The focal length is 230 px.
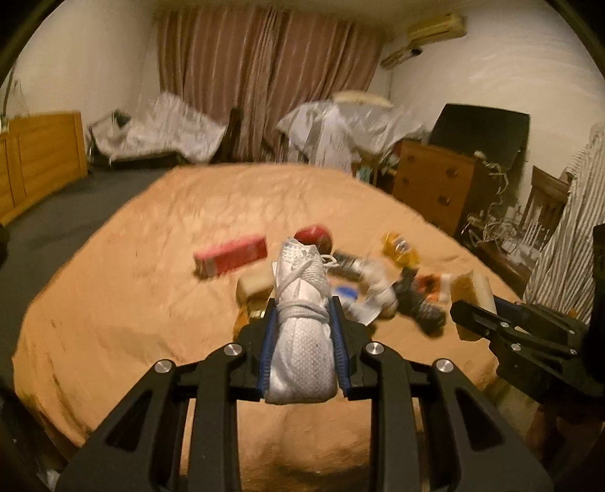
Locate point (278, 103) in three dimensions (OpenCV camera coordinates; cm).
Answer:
(-29.0, -159.7, 216.4)

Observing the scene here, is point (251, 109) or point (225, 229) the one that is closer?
point (225, 229)

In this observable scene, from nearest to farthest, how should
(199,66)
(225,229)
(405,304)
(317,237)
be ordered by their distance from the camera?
(405,304) < (317,237) < (225,229) < (199,66)

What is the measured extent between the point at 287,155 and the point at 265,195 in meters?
1.546

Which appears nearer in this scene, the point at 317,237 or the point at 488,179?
the point at 317,237

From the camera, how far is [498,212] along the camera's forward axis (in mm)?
1002

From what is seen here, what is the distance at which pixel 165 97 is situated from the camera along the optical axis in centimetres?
165.0

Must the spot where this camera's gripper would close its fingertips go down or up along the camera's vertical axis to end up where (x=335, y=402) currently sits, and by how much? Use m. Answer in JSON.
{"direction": "down", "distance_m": 0.131}

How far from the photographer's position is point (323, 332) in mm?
96

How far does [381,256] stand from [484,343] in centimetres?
29.2

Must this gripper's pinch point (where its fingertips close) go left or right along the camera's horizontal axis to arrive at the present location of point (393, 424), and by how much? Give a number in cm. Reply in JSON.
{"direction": "right", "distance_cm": 2.3}

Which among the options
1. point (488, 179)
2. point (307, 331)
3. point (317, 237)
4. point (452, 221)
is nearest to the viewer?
point (307, 331)

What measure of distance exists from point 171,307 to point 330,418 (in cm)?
26.2

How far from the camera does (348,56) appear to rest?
2.021 m

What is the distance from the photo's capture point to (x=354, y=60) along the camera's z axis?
207.5 cm

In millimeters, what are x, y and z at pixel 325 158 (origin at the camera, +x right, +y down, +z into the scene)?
(181, -795, 1909)

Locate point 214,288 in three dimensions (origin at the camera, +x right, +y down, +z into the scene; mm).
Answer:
(-143, 63, 348)

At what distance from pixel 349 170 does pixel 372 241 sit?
5.319 ft

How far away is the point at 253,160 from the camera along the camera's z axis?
2.379 m

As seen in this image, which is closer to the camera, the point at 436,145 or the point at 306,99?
the point at 436,145

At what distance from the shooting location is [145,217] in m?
0.566

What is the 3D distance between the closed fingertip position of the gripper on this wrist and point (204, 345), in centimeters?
19.5

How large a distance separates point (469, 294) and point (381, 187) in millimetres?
2060

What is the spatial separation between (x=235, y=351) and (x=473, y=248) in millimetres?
1311

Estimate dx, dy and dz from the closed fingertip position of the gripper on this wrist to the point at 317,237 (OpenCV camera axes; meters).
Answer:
(0.022, -0.055, 0.282)

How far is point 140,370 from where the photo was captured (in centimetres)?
19.6

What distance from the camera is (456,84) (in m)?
1.315
